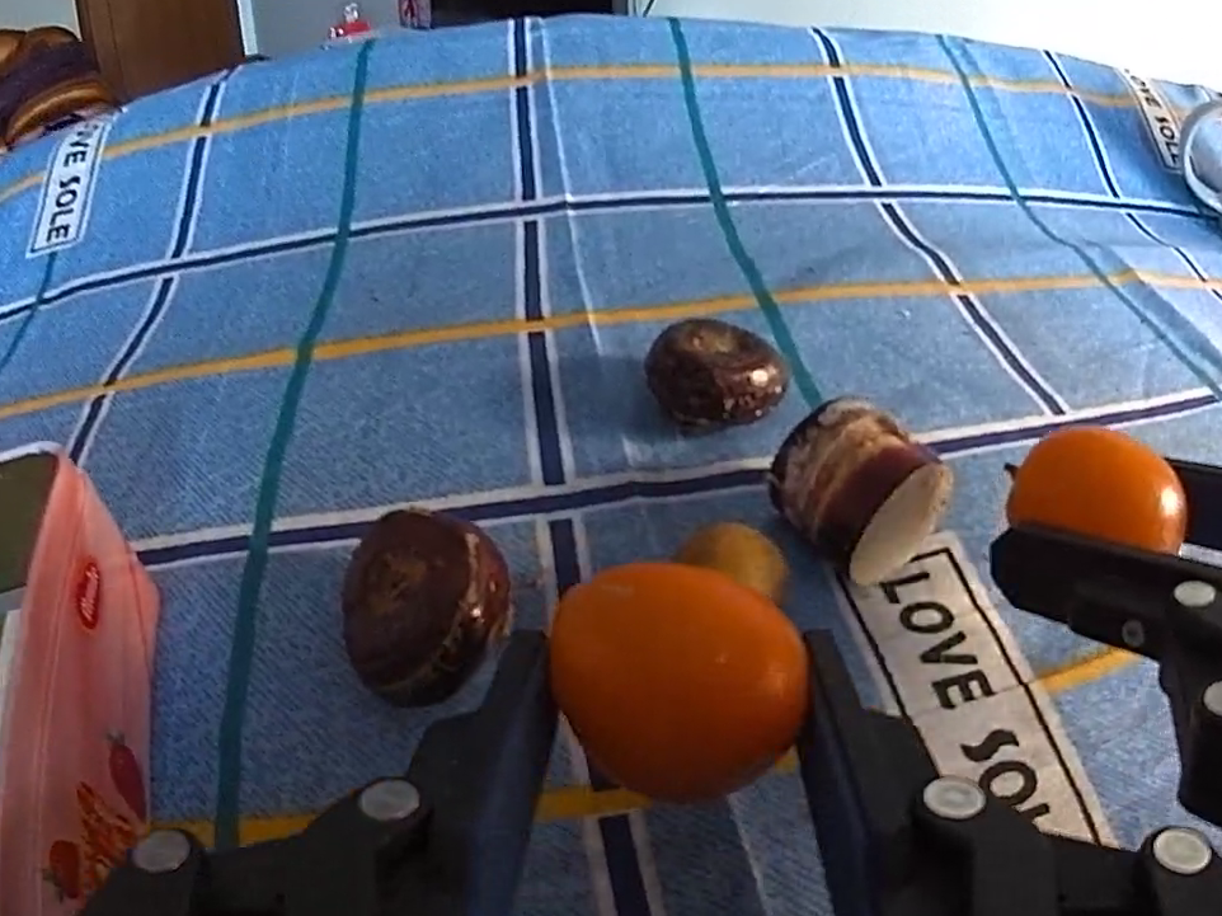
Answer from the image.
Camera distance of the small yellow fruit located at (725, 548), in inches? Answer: 6.0 in
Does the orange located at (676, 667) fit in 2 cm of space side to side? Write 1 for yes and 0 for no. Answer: 0
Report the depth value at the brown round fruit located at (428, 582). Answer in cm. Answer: 14.1 cm
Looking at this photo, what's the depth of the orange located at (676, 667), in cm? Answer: 10.0 cm
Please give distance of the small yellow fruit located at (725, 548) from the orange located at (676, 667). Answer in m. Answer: 0.055 m
